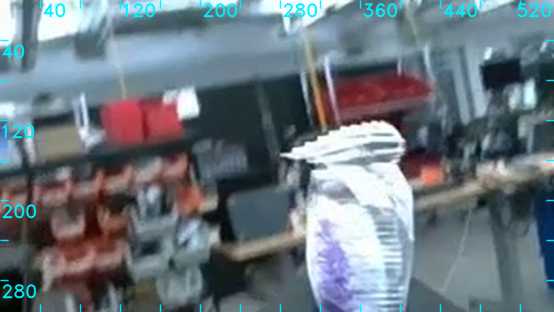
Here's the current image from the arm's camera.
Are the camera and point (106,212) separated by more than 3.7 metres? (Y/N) N
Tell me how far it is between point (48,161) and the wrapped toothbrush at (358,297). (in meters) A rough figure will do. 2.1 metres
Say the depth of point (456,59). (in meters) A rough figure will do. 5.3 metres
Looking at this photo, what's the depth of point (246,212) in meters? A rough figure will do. 2.2 metres
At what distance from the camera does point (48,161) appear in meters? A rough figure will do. 2.0 metres
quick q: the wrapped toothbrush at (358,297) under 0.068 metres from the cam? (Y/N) N
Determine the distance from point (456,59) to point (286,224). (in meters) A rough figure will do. 3.5 metres
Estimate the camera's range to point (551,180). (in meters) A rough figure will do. 2.9 metres
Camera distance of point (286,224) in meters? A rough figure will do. 2.3 metres
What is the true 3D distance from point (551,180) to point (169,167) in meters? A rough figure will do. 1.9 metres
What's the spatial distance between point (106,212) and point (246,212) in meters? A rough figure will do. 0.5 metres
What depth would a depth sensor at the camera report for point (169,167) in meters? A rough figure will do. 2.2 metres
